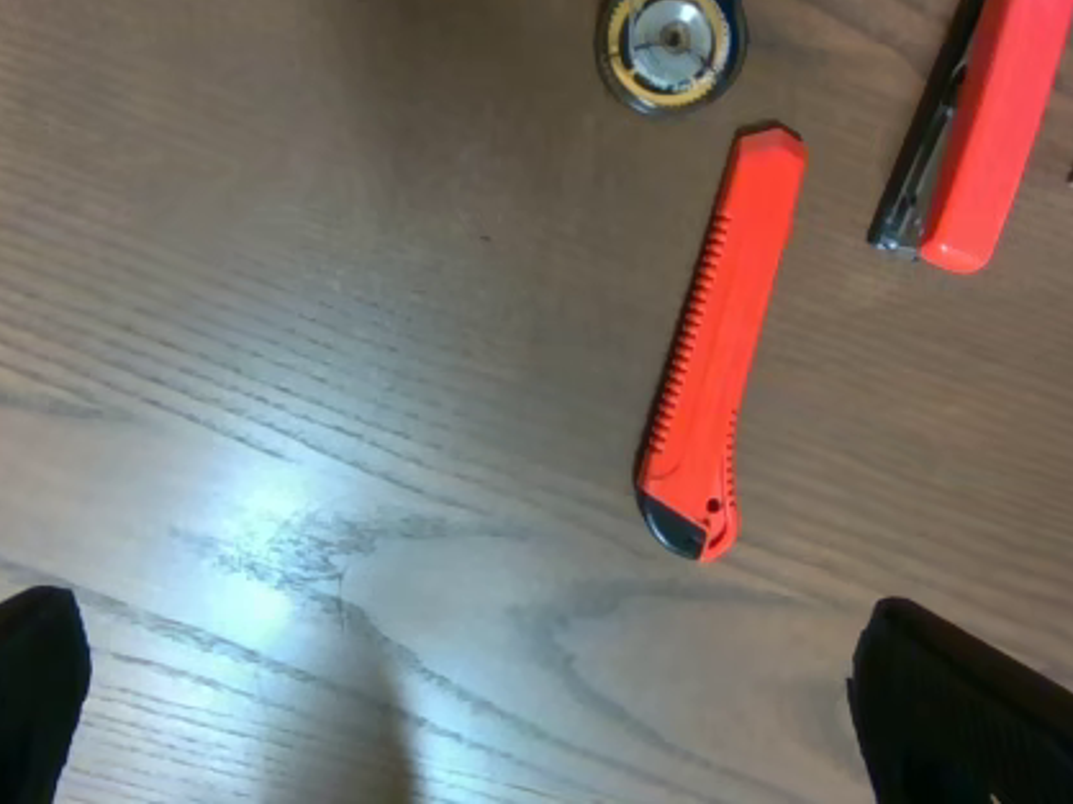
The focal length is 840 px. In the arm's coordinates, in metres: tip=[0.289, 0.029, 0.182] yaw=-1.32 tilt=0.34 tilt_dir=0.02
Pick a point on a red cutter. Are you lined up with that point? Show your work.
Red cutter: pixel (684, 473)
Spot straight below the gripper: (415, 370)
Offset right in the picture ≈ 0.091 m
Offset up in the picture ≈ -0.033 m
Picture right, in the arm's axes = (cos(yaw), sin(yaw)) = (cos(-1.32), sin(-1.32)) = (0.248, -0.969)
Picture up, in the arm's axes = (-sin(yaw), cos(yaw)) = (0.969, 0.248)
Move = offset right × picture right + offset up × picture up = 0.091 × (0.248, -0.969) + (-0.033) × (0.969, 0.248) = (-0.009, -0.096) m
Target = tip + move = (0.289, 0.029) + (-0.009, -0.096) = (0.280, -0.067) m
Length of the move = √((-0.009)² + (-0.096)²) = 0.096 m
Lined up (within 0.02 m)? 0.096 ≥ 0.02, so no
